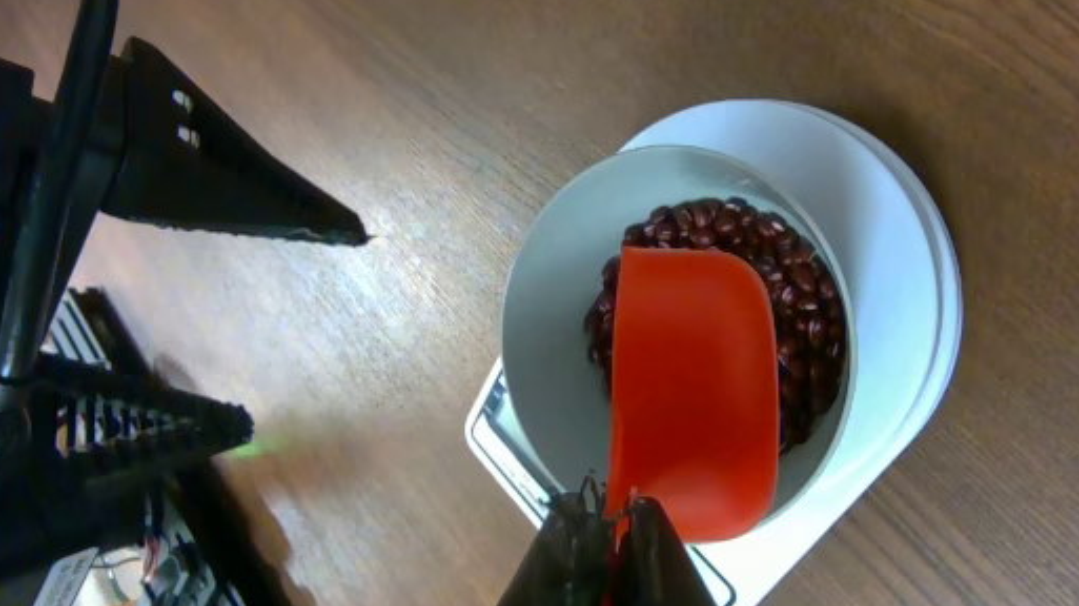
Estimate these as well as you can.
<question>Would a gripper entering from the right border of the photo reach the beans sooner than one entering from the left border? Format: JSON</question>
<answer>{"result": "yes"}</answer>
<question>For someone standing behind the camera and looking the same way, is the beans to their right or left? Format: JSON</question>
<answer>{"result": "right"}</answer>
